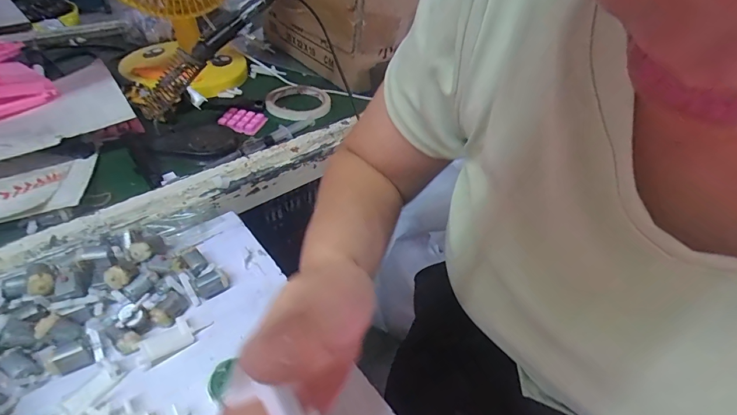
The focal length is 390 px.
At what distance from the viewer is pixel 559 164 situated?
213 millimetres

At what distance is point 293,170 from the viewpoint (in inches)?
19.65

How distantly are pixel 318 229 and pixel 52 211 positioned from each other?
0.958ft

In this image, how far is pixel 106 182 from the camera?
44.5cm

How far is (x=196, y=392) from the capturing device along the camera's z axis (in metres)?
0.30

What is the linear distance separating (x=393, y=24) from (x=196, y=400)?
56.4 cm

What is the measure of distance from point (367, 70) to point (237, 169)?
0.29 m

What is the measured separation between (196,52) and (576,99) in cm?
41.7

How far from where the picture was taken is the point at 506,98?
0.749 feet

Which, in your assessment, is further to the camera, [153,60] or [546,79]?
[153,60]

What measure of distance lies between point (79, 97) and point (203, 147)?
204 millimetres

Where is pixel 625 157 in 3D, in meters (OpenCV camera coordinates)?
(0.129, -0.025, 0.195)

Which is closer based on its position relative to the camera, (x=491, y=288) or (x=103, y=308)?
(x=491, y=288)

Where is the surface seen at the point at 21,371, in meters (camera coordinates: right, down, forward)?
(-0.249, 0.118, 0.279)

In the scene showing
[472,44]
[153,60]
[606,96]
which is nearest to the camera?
[606,96]

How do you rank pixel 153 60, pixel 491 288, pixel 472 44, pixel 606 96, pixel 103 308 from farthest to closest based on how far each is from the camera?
pixel 153 60 → pixel 103 308 → pixel 491 288 → pixel 472 44 → pixel 606 96

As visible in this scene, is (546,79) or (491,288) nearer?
(546,79)

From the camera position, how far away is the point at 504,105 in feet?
0.76

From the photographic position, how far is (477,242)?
27.1 centimetres

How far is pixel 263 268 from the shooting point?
1.258 ft

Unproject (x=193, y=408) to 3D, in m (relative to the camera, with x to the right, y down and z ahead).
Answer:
(-0.131, 0.150, 0.289)

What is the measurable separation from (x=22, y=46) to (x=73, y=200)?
0.48 metres

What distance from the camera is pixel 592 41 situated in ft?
0.62
